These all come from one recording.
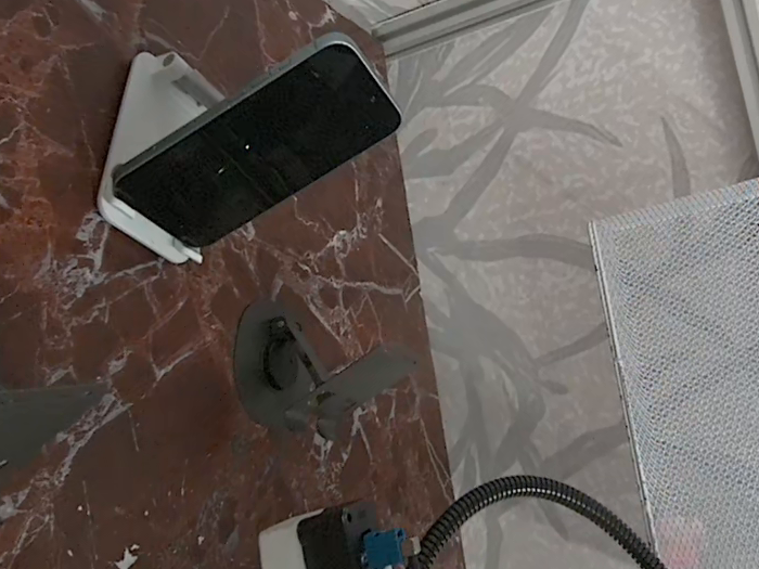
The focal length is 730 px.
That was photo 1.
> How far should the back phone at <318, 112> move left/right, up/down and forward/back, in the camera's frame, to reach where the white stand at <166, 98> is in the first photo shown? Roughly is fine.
11 centimetres to the left, then 2 centimetres up, then 6 centimetres forward.
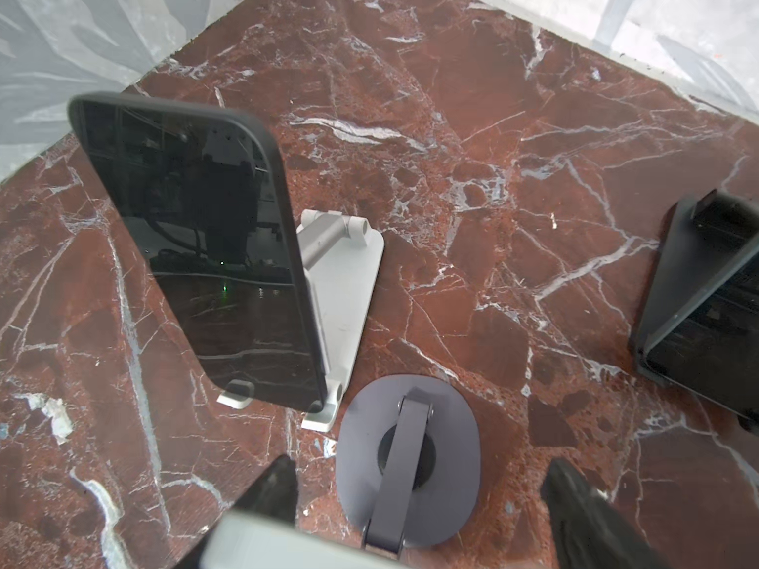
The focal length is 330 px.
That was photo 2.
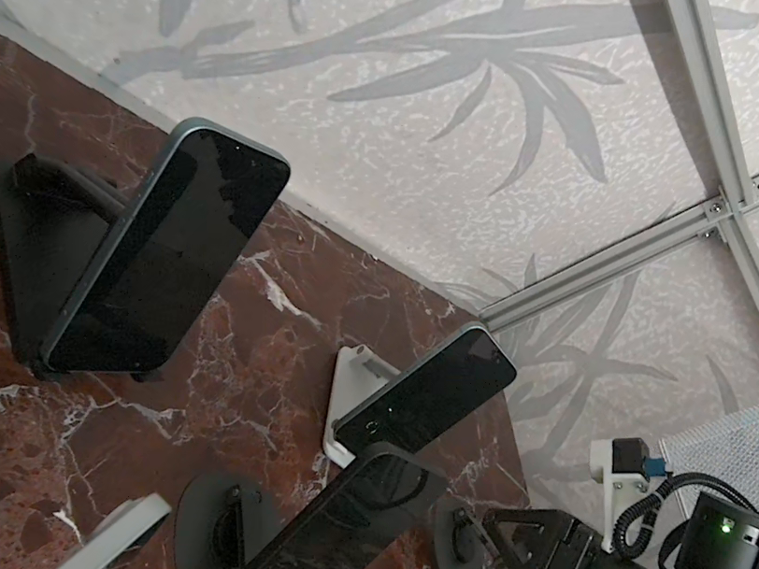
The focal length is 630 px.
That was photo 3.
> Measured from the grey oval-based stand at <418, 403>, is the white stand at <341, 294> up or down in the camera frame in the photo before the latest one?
Up.
